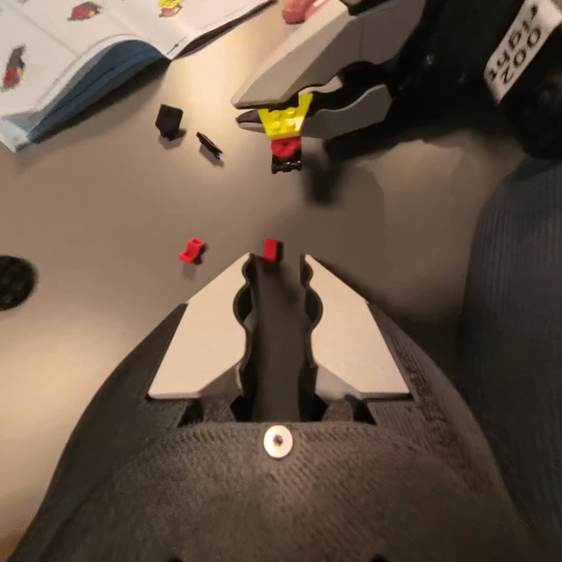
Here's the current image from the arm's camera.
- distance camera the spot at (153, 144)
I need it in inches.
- about 6.7 in
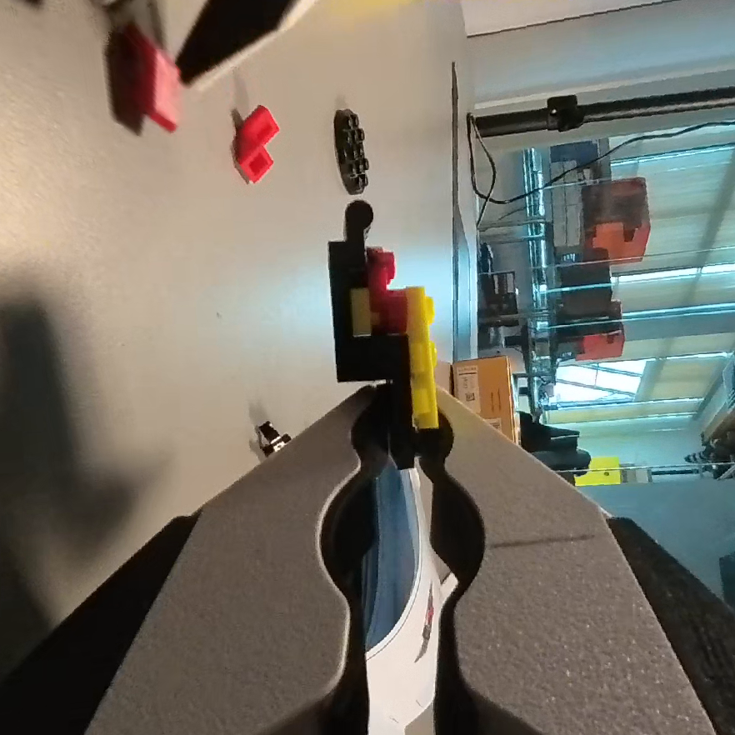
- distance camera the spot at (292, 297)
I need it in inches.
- about 8.4 in
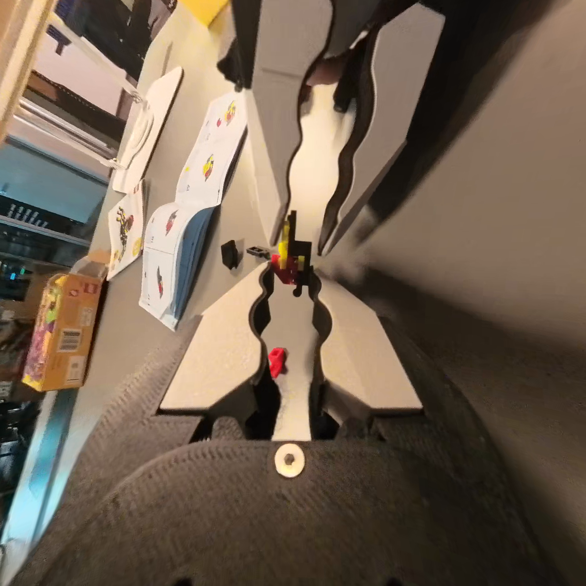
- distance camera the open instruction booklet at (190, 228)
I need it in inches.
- about 9.3 in
